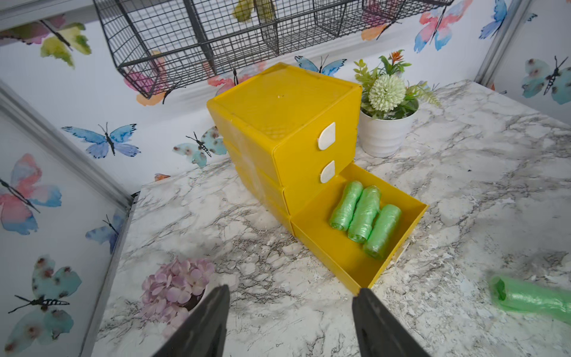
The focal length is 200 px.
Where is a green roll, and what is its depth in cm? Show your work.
Pixel: (342, 216)
Edges: (336, 229), (356, 181)
Apparent size = √((356 − 336)² + (229 − 181)²) = 52 px
True size ≈ 10.6 cm
Depth = focal length × true size / apparent size = 200 × 10.6 / 52 = 40.8 cm
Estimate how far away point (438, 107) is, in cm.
60.0
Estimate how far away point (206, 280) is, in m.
0.312
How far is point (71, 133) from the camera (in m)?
0.446
